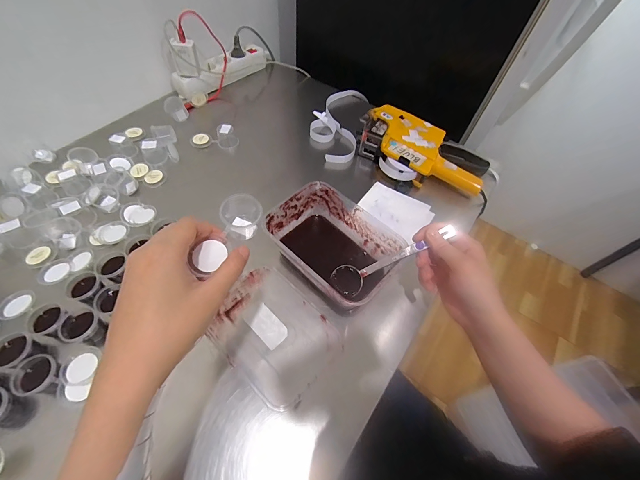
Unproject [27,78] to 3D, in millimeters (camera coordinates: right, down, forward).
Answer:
(-577, -318, 570)

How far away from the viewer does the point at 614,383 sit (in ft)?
2.28

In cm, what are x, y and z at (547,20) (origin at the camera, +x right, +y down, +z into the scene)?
(35.9, -34.7, 45.7)

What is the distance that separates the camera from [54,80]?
0.60 m

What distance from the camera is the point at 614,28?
0.67 m

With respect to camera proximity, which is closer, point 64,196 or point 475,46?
point 64,196

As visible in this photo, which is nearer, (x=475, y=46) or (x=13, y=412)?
(x=13, y=412)

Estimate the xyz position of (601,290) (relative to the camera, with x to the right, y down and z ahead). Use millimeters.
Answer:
(1186, 212, 1221)

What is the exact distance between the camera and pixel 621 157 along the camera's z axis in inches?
34.96

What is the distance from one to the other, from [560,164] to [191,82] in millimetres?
1271

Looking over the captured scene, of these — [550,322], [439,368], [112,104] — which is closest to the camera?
[112,104]

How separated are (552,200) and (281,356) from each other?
4.407 feet

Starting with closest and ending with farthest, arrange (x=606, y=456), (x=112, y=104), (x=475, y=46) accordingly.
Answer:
1. (x=606, y=456)
2. (x=475, y=46)
3. (x=112, y=104)

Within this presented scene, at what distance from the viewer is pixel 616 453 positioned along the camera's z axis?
305mm

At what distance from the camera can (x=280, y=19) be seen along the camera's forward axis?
28.66 inches

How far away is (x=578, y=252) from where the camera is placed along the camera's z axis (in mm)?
1246

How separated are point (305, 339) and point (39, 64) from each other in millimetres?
754

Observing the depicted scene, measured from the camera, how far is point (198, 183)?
531mm

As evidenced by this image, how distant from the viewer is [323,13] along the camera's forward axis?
66.4 centimetres

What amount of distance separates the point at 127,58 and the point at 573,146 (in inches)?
53.97

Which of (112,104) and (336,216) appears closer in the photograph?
(336,216)

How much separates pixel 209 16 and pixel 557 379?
0.95m

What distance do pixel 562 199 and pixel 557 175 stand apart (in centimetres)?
11.0
